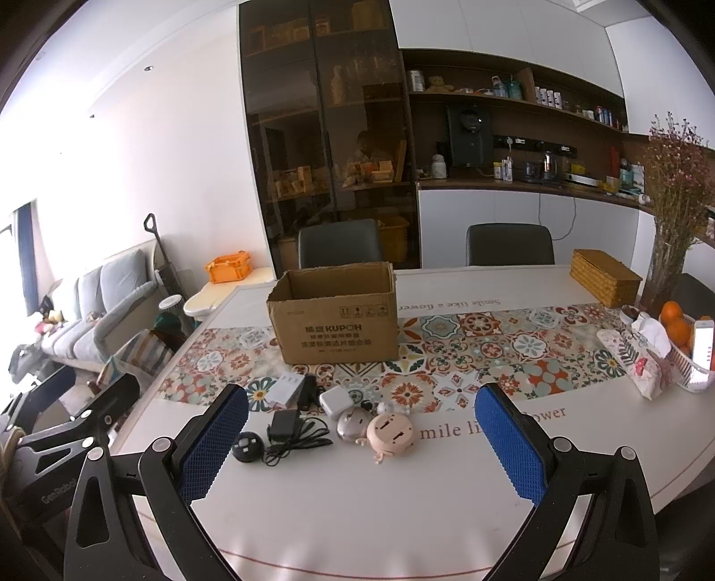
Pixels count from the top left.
Okay, the table at x=358, y=514 versus the open cardboard box at x=335, y=324: which one's closer to the camera?
The table.

How far into the scene is the black round puck at x=247, y=447, counting from the camera?
Roughly 349 millimeters.

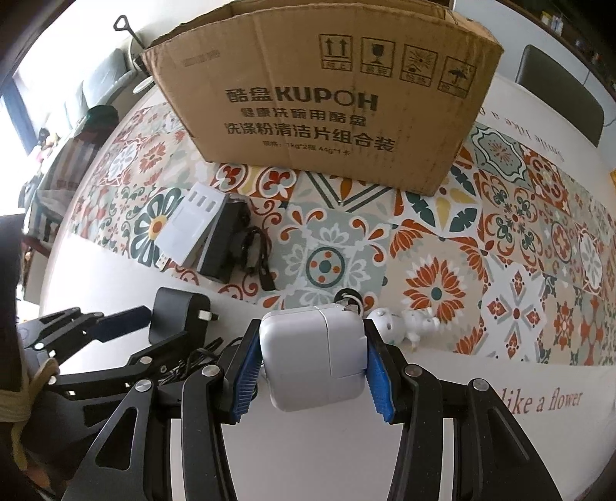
Okay, the open cardboard box at x=327, y=96 versus the spot at x=419, y=211: which one's closer to the camera?
The open cardboard box at x=327, y=96.

How far into the scene is the patterned mat at x=500, y=231, counting from the camera?
Roughly 174 millimeters.

